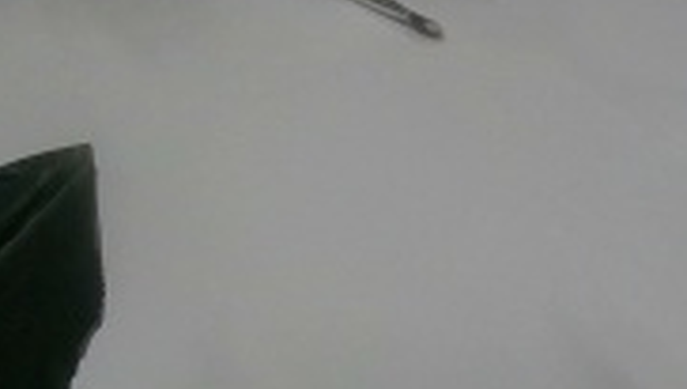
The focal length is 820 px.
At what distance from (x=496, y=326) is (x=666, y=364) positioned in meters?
0.042

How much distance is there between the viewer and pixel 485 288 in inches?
8.76

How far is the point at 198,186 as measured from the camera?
0.847 feet

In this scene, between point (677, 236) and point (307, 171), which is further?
point (307, 171)

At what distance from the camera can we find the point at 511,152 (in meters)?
0.269

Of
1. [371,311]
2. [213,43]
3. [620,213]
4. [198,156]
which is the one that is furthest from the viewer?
[213,43]

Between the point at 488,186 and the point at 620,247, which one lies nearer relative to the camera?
the point at 620,247

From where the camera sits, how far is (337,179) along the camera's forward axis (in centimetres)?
26.0

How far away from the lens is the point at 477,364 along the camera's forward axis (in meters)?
0.203

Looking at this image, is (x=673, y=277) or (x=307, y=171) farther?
(x=307, y=171)

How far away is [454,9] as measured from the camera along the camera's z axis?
13.76 inches

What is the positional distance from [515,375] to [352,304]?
4.6 cm

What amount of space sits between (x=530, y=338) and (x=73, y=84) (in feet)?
0.635

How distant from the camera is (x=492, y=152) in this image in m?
0.269

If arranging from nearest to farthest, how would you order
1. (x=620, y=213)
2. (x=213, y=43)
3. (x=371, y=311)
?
(x=371, y=311) < (x=620, y=213) < (x=213, y=43)

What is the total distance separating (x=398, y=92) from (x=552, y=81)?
0.058m

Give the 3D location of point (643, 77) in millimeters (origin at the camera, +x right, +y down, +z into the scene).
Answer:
(112, -44, 303)

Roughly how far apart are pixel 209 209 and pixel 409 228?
61 millimetres

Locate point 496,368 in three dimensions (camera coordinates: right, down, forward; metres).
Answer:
(0.037, 0.042, 0.202)

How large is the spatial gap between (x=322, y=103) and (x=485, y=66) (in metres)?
0.066

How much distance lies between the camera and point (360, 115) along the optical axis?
0.943 ft

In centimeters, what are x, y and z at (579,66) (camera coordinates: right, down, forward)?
(9.0, -4.9, 31.1)

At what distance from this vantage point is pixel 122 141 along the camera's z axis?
0.278 m
